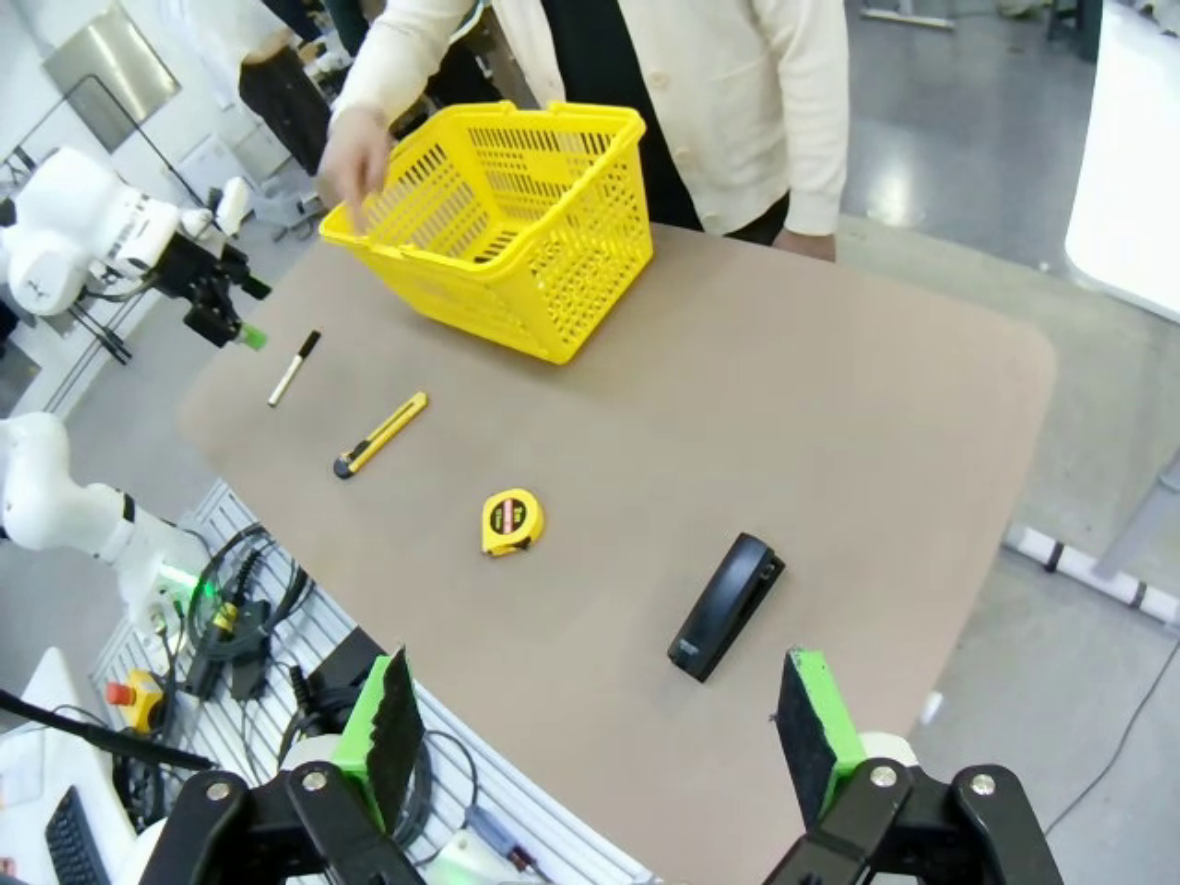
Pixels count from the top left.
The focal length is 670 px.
how long is the black stapler at (x=727, y=605)
Measure in centimetres. Return JSON. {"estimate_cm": 11.4}
Estimate how far from the lens the black cap at (x=312, y=343) is. Measure in centimetres. Return JSON. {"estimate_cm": 95.0}
If you measured straight from the yellow basket at (x=498, y=224) to the yellow-and-black utility knife at (x=380, y=436) with a ruler, what would you get? Measure in centimetres. Return JSON. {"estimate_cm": 35.7}
Which of the two, the yellow-and-black utility knife at (x=380, y=436) or the yellow basket at (x=498, y=224), is further from the camera? Return JSON. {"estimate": "yellow basket"}
Nearer to camera: the yellow tape measure at (x=511, y=522), or the black stapler at (x=727, y=605)? Return JSON. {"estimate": "black stapler"}
